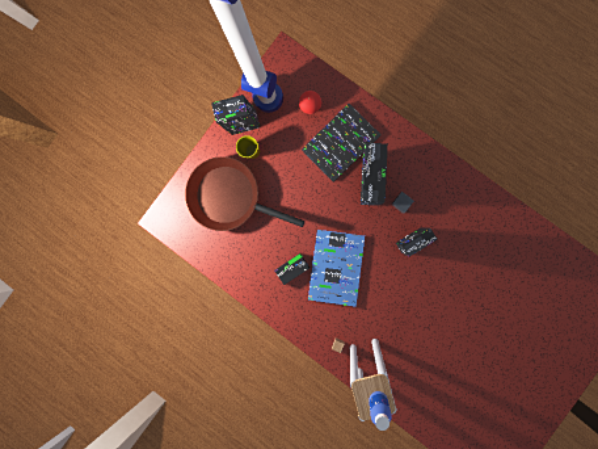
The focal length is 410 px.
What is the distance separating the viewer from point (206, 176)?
1368 millimetres

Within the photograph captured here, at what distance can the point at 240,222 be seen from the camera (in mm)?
1321

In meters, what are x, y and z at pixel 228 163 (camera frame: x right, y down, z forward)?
(-0.228, -0.201, 1.342)

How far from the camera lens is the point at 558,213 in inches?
77.29

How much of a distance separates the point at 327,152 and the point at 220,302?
1.183 metres

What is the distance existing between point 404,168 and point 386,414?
0.730 m

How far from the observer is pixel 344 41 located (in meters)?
2.099

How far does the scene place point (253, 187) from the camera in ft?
4.368

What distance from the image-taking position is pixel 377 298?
130.2 cm

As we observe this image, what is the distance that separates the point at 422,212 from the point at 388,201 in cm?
11.5

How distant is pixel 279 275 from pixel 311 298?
12.6 cm

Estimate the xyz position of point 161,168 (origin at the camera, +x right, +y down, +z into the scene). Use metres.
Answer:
(-0.728, -0.300, 2.216)

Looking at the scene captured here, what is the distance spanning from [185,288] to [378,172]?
4.732 feet

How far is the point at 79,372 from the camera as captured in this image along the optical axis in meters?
2.264

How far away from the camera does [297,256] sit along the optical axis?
1306 millimetres

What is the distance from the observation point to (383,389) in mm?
996

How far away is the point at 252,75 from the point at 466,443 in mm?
1278

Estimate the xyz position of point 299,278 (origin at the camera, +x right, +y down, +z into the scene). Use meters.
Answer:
(0.005, 0.177, 1.333)
